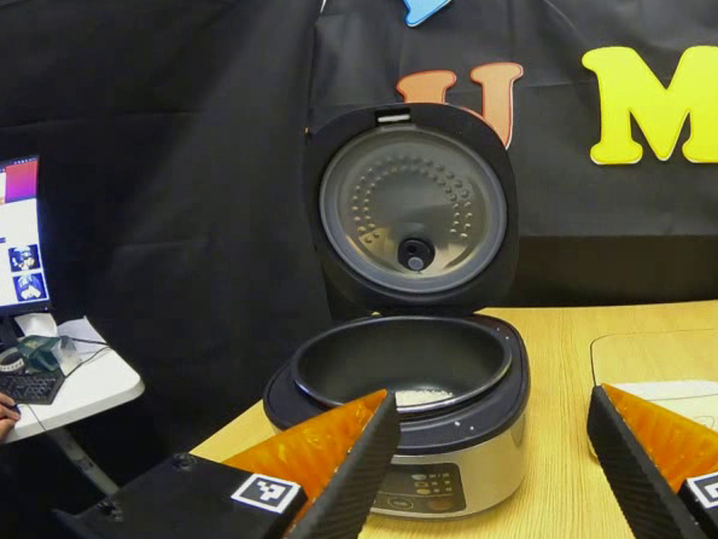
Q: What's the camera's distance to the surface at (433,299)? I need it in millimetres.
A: 415
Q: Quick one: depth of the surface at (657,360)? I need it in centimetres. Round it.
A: 33
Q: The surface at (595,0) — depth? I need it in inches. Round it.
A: 20
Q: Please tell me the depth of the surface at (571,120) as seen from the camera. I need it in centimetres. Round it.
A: 64
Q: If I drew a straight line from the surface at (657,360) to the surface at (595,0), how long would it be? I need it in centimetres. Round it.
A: 83
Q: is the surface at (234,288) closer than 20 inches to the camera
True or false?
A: false
